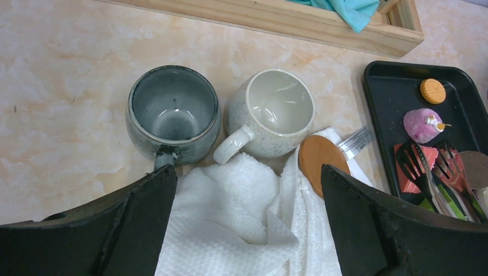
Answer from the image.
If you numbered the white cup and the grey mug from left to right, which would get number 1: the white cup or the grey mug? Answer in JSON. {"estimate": "the grey mug"}
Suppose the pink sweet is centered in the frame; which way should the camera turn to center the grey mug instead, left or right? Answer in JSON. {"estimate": "left"}
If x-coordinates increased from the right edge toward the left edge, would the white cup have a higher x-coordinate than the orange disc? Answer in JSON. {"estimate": "yes"}
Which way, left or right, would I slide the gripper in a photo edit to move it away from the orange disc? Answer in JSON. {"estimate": "left"}
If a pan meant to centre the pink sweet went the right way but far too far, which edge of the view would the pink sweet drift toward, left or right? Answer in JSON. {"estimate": "left"}
